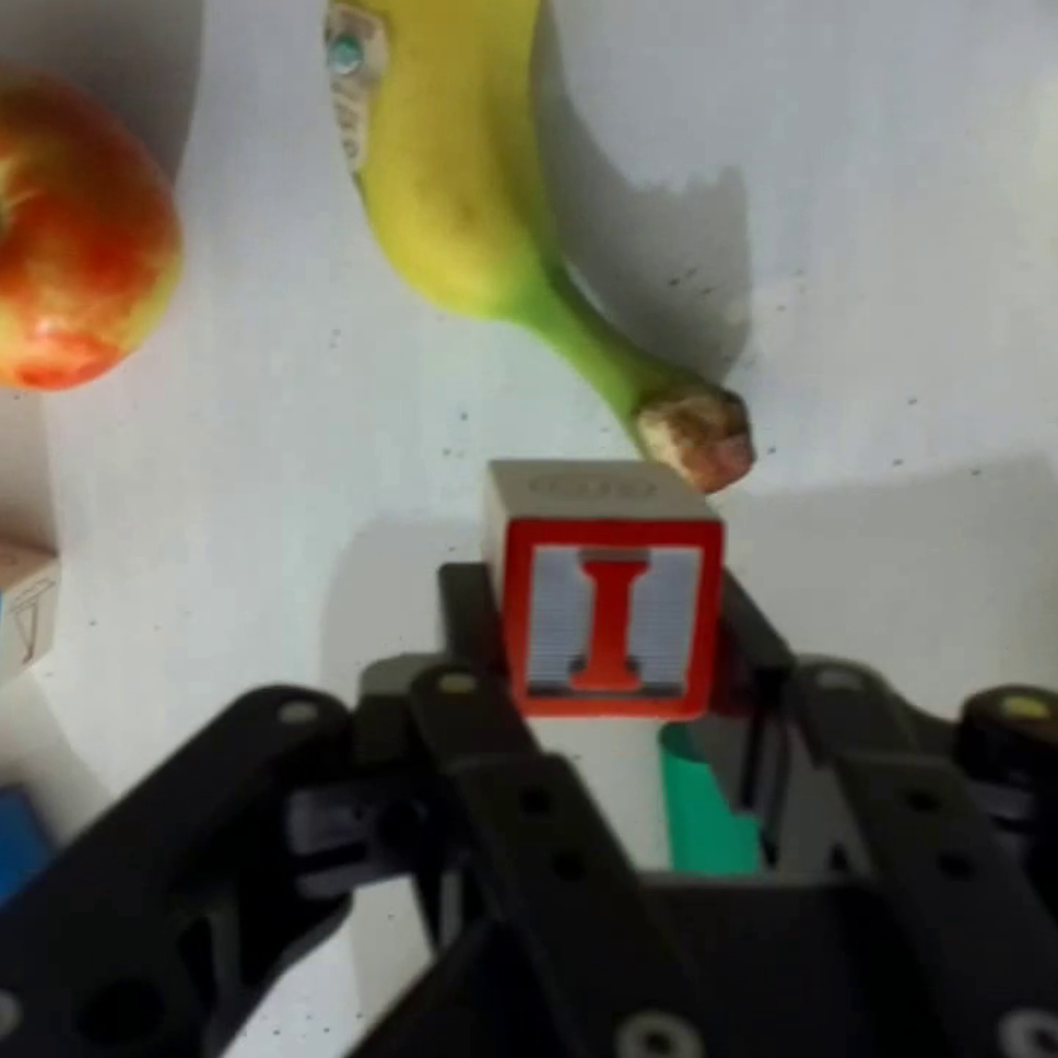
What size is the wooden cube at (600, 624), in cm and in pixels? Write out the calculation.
Real size ≈ 3.9 cm
Endpoints: (598, 715), (606, 461)
Size in pixels = √((606 - 598)² + (715 - 461)²) = 254 px
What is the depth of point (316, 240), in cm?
25.4
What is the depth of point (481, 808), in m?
0.10
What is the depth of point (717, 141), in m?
0.23
